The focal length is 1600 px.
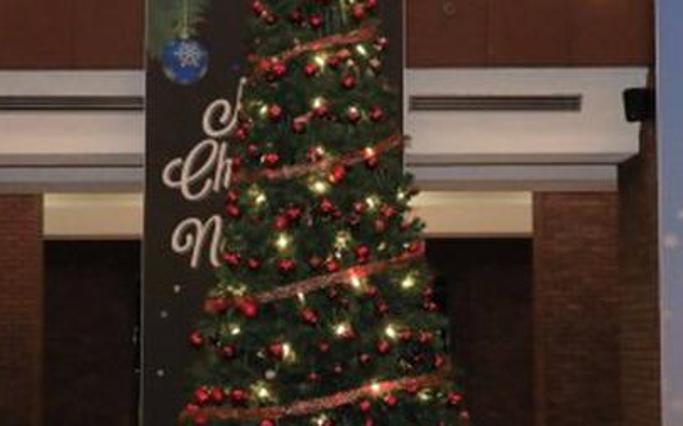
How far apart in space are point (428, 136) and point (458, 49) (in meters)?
0.99

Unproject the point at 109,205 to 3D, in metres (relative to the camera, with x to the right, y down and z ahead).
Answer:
(-2.24, -0.07, 15.40)

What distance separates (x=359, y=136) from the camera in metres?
6.25

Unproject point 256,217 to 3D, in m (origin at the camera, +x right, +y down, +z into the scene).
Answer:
(-0.33, 0.02, 6.22)

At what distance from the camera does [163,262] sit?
367 inches

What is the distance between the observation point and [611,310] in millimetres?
13776

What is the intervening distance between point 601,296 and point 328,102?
792cm

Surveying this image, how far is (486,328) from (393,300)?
974cm

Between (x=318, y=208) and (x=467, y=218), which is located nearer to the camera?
(x=318, y=208)

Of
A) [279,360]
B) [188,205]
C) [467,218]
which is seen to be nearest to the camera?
[279,360]

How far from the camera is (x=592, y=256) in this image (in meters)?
13.7

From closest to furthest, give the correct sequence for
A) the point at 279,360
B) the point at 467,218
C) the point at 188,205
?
1. the point at 279,360
2. the point at 188,205
3. the point at 467,218

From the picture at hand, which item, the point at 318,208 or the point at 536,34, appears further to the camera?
the point at 536,34

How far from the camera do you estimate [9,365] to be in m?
13.9

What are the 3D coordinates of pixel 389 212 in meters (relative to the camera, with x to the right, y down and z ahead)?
(0.19, 0.00, 6.20)

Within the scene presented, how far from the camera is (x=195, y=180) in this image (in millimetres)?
9456

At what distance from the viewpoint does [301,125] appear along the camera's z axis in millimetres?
6211

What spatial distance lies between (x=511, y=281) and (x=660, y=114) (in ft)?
21.7

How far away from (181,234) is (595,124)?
2874 mm

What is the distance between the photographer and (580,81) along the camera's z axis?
396 inches

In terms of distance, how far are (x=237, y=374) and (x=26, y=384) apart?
819 cm

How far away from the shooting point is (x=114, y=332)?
51.3 feet

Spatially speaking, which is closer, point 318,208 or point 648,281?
point 318,208
